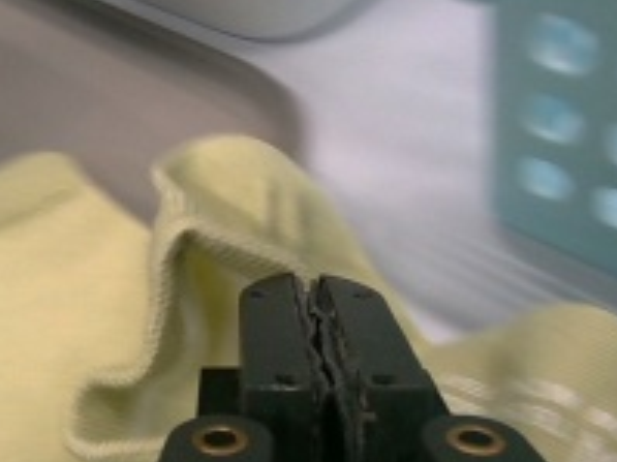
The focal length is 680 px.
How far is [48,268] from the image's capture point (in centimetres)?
15.8

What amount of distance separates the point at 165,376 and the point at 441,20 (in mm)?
138

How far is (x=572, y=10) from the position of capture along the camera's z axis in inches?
4.10

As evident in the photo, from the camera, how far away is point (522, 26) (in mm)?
112

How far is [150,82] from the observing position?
0.211m

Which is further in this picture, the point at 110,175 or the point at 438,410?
the point at 110,175

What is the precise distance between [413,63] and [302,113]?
3.6 centimetres

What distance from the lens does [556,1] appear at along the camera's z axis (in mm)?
105

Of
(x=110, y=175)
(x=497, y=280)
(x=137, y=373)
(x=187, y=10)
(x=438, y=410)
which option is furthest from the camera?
(x=187, y=10)

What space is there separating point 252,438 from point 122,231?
103 millimetres

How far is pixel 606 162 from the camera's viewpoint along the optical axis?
120 mm

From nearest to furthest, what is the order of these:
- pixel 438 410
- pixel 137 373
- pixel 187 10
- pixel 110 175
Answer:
pixel 438 410
pixel 137 373
pixel 110 175
pixel 187 10

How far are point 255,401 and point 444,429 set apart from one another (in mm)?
21

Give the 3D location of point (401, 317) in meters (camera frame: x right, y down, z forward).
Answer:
(0.019, 0.018, 0.142)

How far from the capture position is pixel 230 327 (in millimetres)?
129

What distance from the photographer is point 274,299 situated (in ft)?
0.327

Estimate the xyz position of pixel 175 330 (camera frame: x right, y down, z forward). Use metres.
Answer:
(-0.025, 0.019, 0.123)

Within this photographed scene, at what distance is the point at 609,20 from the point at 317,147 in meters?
0.090

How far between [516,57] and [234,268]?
0.060m

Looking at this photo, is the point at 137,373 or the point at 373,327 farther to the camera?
the point at 137,373

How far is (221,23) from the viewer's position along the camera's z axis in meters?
0.215

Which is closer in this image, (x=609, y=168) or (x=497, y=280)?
(x=609, y=168)

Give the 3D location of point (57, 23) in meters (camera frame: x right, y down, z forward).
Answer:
(-0.091, -0.075, 0.243)
